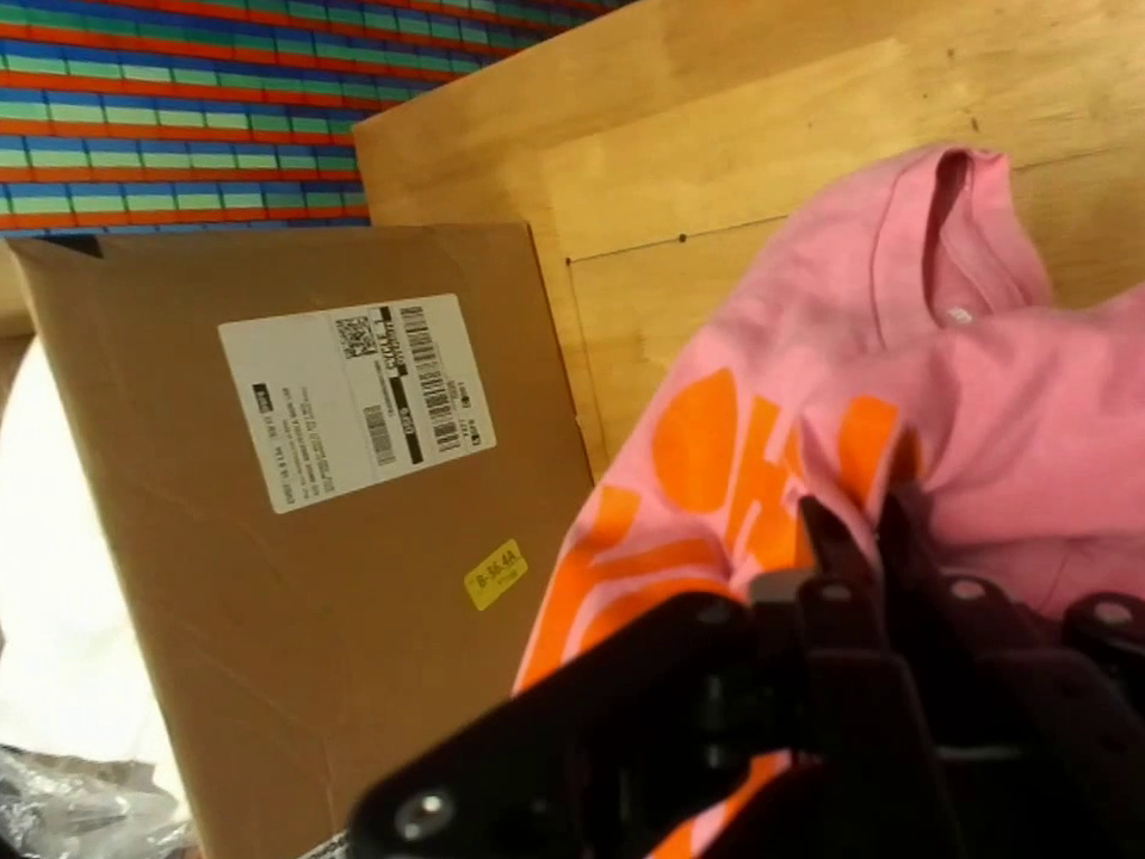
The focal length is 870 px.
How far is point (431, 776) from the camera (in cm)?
9.0
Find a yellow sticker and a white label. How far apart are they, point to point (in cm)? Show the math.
Yellow sticker: at (495, 576), depth: about 56.0 cm
White label: at (359, 405), depth: about 49.7 cm
Gap in the image plane: about 12.5 cm
Depth gap = 56.0 - 49.7 = 6.3 cm
Straight-line distance = sqrt(gap in the image plane^2 + depth gap^2) = sqrt(12.5^2 + 6.3^2) = 14.0 cm
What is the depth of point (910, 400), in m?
0.164
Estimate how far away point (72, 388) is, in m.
0.389
